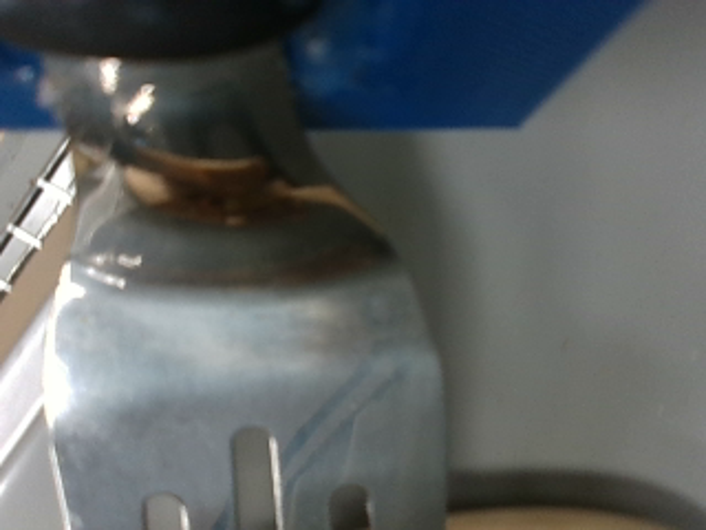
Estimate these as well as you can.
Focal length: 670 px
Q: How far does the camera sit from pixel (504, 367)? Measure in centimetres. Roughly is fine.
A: 12 centimeters
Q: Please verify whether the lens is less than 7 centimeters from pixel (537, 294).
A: no
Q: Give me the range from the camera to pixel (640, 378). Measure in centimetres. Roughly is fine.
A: 12 centimeters
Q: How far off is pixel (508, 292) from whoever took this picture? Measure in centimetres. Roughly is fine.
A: 11 centimeters
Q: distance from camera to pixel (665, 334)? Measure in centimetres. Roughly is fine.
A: 12 centimeters
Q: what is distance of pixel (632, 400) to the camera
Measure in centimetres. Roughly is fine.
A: 12 centimeters
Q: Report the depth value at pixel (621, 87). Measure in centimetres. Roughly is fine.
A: 11 centimeters
